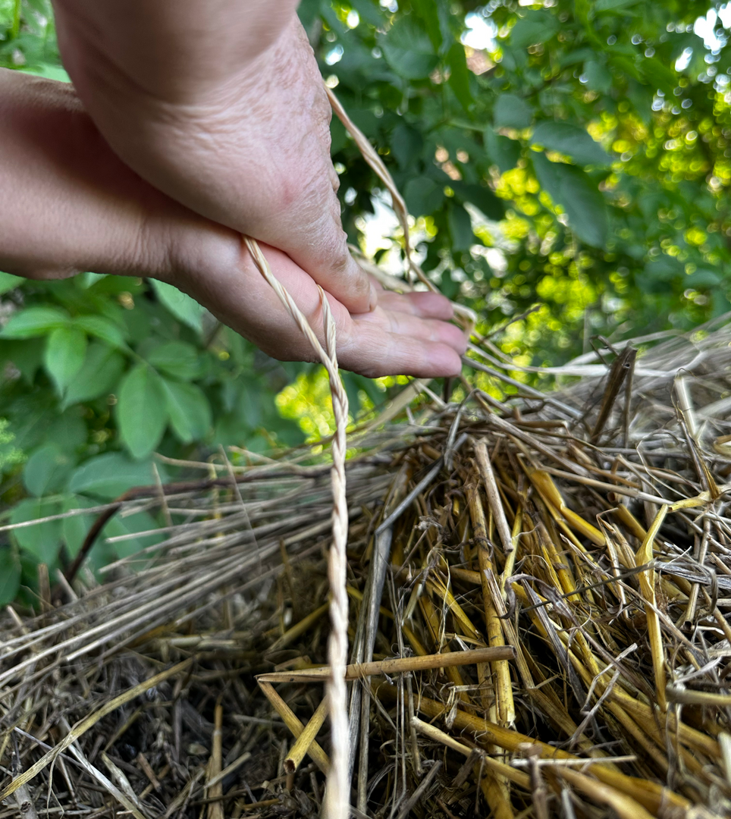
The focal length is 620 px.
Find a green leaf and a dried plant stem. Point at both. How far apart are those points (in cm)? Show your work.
Green leaf: pixel (141, 410), depth ≈ 59.8 cm
Dried plant stem: pixel (399, 665), depth ≈ 30.7 cm
Difference in the image plane ≈ 26.3 cm
Depth difference = 59.8 − 30.7 = 29.1 cm
Distance = √(difference in the image plane² + depth difference²) = √(26.3² + 29.1²) = 39.2 cm
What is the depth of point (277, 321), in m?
0.343
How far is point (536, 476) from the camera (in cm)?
36.8
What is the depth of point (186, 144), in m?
0.266
